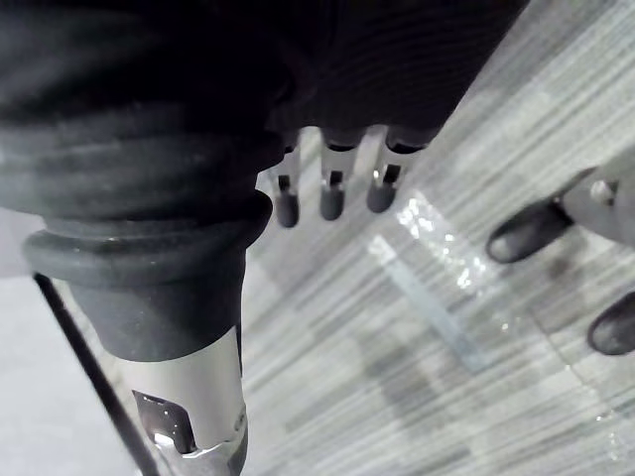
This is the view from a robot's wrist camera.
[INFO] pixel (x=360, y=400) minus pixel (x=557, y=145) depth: 19.9 cm
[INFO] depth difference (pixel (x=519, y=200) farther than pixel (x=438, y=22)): 41.5 cm
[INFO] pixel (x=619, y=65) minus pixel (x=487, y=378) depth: -13.1 cm
